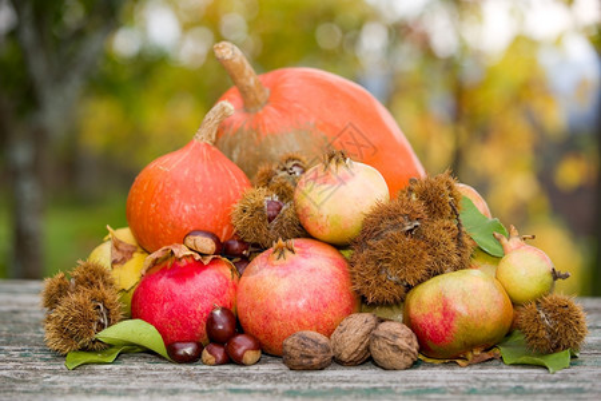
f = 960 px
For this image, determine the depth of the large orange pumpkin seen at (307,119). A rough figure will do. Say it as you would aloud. thirty-six inches
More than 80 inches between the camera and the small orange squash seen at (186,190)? no
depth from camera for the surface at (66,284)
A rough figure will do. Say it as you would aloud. thirty-one inches
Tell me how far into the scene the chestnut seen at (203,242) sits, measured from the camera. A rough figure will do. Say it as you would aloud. thirty inches
